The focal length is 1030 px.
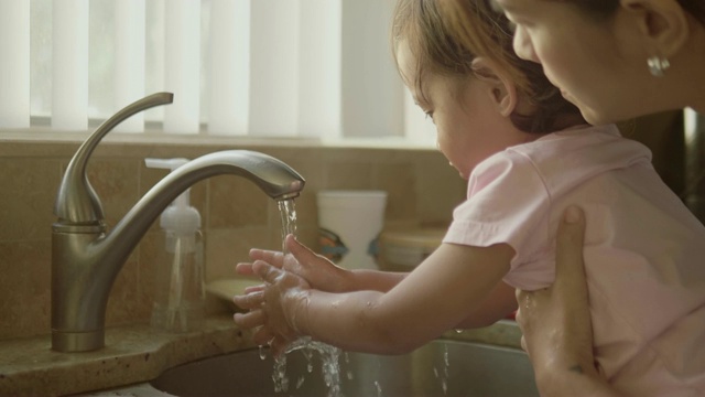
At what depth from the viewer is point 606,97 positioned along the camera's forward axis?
0.88 metres

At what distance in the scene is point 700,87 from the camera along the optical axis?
0.88m

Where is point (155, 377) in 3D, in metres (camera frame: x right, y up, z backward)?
(-0.26, -0.24, -1.39)

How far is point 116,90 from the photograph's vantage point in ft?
5.51

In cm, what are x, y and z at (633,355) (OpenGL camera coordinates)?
(27, -15, -100)

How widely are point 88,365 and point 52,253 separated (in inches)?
6.6

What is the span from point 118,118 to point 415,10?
0.43 m

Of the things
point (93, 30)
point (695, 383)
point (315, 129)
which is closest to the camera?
point (695, 383)

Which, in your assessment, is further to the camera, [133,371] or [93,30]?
[93,30]

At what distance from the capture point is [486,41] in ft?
3.58

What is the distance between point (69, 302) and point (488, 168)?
0.62 metres

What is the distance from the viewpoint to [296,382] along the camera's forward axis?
164 cm

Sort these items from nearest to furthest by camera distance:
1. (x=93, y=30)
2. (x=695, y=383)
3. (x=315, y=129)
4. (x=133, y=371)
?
(x=695, y=383) < (x=133, y=371) < (x=93, y=30) < (x=315, y=129)

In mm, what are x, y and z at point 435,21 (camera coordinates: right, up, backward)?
(93, 198, -1161)

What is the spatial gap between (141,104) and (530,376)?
2.47 ft

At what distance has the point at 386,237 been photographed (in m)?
1.91

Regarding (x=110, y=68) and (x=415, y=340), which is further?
(x=110, y=68)

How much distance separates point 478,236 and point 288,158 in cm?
90

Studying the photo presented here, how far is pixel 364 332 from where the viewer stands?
1.05m

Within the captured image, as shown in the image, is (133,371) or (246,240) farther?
(246,240)

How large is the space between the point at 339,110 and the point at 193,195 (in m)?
0.48

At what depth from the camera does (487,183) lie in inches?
40.6

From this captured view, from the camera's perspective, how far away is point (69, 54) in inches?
63.6
